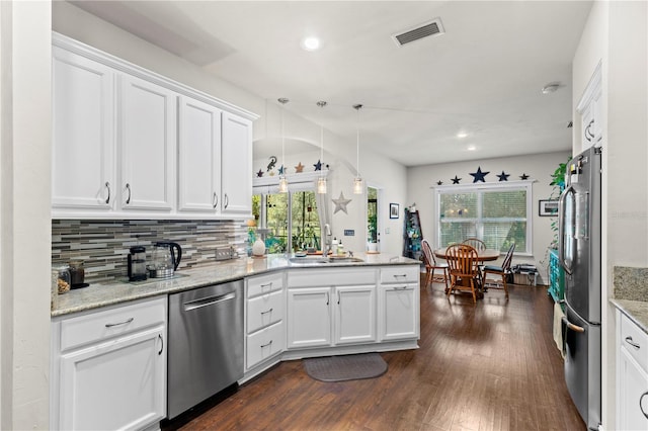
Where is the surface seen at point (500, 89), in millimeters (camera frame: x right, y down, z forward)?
(1819, -1298, 3283)

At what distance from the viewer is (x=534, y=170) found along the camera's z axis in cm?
641

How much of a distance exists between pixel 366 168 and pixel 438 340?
10.5 ft

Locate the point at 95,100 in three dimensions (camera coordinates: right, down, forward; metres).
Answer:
(-1.32, -0.67, 1.85)

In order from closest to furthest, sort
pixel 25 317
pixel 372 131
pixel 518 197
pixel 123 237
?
pixel 25 317
pixel 123 237
pixel 372 131
pixel 518 197

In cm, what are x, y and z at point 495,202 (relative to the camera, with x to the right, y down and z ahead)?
(370, -27, 688)

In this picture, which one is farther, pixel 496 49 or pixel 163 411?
pixel 496 49

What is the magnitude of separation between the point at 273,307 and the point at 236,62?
6.91 ft

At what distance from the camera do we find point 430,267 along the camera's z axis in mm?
6078

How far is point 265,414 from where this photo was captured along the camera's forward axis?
81.8 inches

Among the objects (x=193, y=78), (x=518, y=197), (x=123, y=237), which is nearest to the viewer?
(x=123, y=237)

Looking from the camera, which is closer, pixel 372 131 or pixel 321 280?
pixel 321 280

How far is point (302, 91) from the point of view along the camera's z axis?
334 cm

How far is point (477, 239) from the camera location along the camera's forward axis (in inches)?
269

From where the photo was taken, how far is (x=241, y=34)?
7.66 feet

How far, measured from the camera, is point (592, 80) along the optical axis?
204 cm

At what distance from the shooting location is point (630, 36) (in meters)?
1.71

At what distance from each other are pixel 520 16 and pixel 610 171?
1175mm

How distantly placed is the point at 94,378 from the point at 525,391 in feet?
9.15

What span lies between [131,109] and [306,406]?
89.1 inches

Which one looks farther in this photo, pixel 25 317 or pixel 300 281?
pixel 300 281

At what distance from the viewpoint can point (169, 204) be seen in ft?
7.42

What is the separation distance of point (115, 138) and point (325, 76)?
187 centimetres
